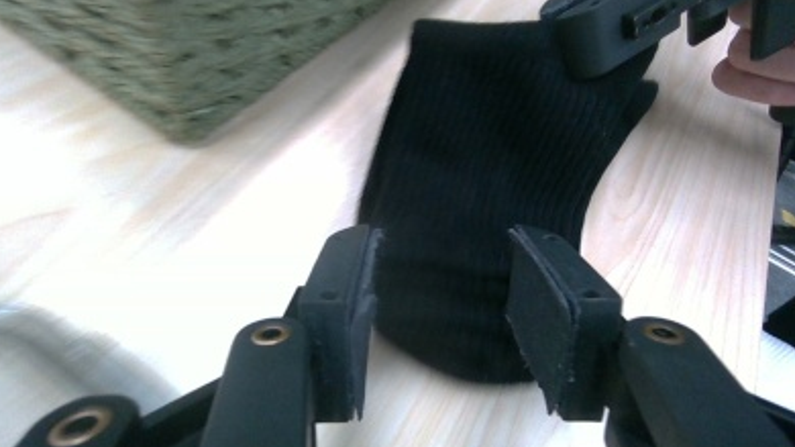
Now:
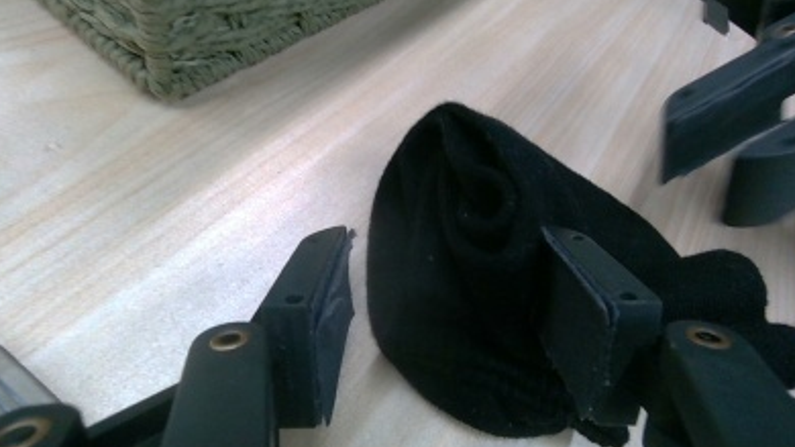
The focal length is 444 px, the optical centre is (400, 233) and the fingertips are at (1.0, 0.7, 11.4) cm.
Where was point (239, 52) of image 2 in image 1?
[240, 95]
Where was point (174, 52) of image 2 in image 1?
[191, 106]
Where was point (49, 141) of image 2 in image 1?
[107, 189]
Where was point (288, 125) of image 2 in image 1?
[288, 148]
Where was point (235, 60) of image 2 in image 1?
[238, 102]
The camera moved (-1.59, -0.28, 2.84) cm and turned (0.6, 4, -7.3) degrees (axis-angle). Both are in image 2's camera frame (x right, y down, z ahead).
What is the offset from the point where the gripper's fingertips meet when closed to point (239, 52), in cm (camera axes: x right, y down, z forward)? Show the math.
Match in image 1: (240, 95)
Lens distortion: small
With the camera's turn undone = (240, 95) rotated by (-0.6, -4, 7.3) degrees = (224, 75)
Disparity in y = 75 - 52 = 23 px
Pixels from centre = 75 - 233 = -158 px
Depth = (focal length × move down - pixels from centre × move ahead) / disparity = (444 × (-0.28) - (-158) × 2.84) / 23 = (-124.32 - (-448.72)) / 23 = 324.4 / 23 = 14.1 cm
Right of the camera = (x - centre x) × depth / focal length = (239 - 400) × 14.1 / 444 = -5.1 cm
Down from the camera = (y - centre y) × depth / focal length = (52 - 233) × 14.1 / 444 = -5.7 cm
From the fingertips = (right, down, depth) - fingertips = (-5.1, -5.7, 14.1) - (1.0, 0.7, 11.4) = (-6.1, -6.4, 2.7) cm
Between the fingers? no
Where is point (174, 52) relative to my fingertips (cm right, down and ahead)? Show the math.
Match in image 1: (191, 106)
Lens distortion: small
With the camera's turn undone = (191, 106) rotated by (-0.6, -4, 7.3) degrees = (171, 78)
Disparity in y = 78 - 52 = 26 px
Pixels from centre = 78 - 233 = -155 px
Depth = (focal length × move down - pixels from centre × move ahead) / disparity = (444 × (-0.28) - (-155) × 2.84) / 26 = (-124.32 - (-440.2)) / 26 = 315.88 / 26 = 12.1 cm
Right of the camera = (x - centre x) × depth / focal length = (174 - 400) × 12.1 / 444 = -6.2 cm
Down from the camera = (y - centre y) × depth / focal length = (52 - 233) × 12.1 / 444 = -4.9 cm
From the fingertips = (right, down, depth) - fingertips = (-6.2, -4.9, 12.1) - (1.0, 0.7, 11.4) = (-7.2, -5.6, 0.7) cm
Between the fingers? no
